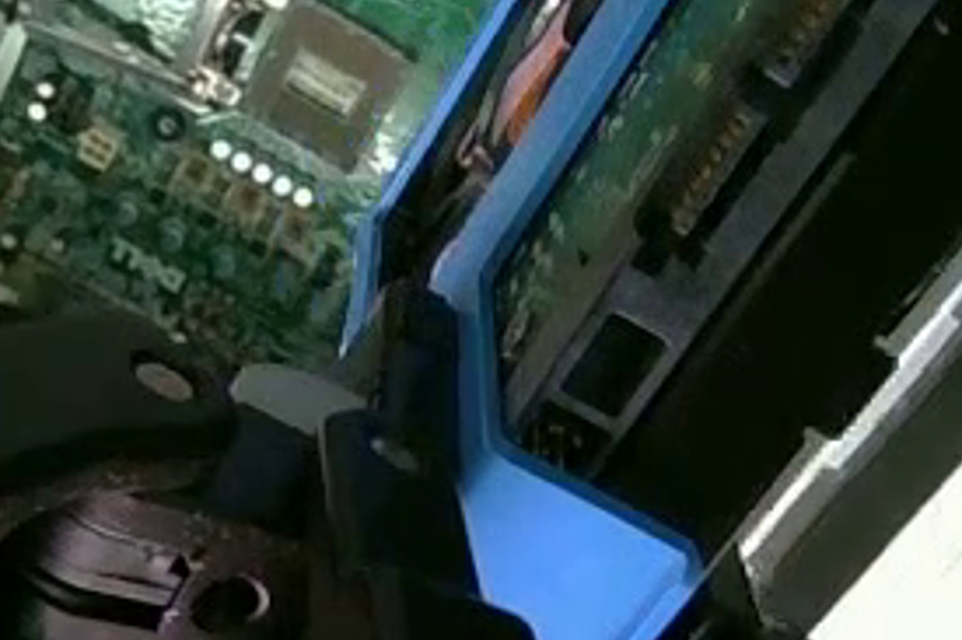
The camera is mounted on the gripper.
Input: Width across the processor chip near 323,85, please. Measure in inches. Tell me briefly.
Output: About 1.6 inches.
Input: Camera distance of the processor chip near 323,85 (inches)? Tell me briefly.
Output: About 16.9 inches from the camera.
